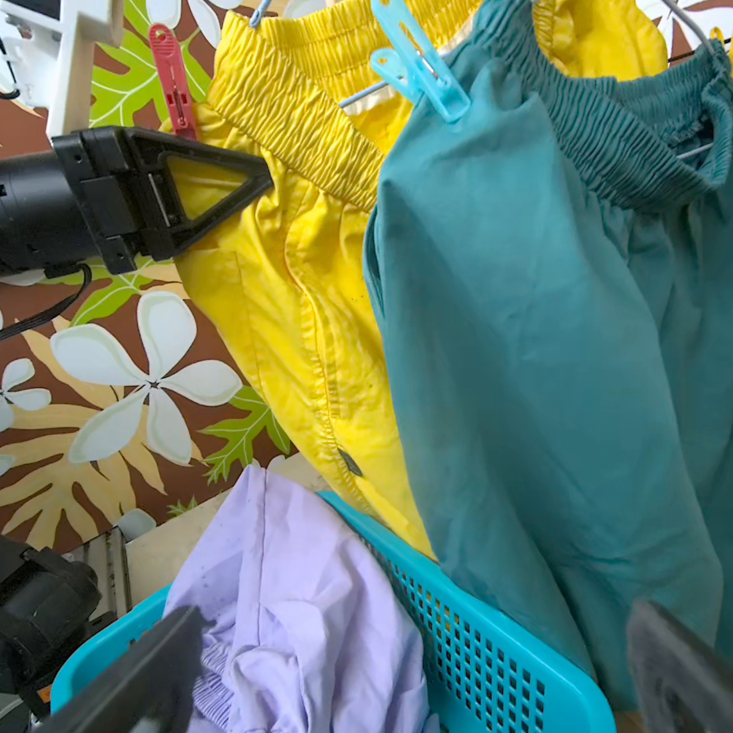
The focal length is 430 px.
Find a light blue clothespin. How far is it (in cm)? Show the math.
Position in the image: (409, 65)
Opposite edges: (383, 79), (433, 46)
Span in the image = sqrt((433 - 383)^2 + (79 - 46)^2) = 60 px
Physical span ≈ 2.7 cm
Depth = focal length * physical span / span in the image = 430 * 2.7 / 60 = 19.4 cm
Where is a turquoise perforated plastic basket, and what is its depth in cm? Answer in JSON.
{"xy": [525, 713], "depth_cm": 27.9}
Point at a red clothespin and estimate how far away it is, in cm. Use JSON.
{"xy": [165, 47], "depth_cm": 24.8}
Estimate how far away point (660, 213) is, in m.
0.298
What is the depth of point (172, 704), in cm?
8.4
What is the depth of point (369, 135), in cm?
27.3
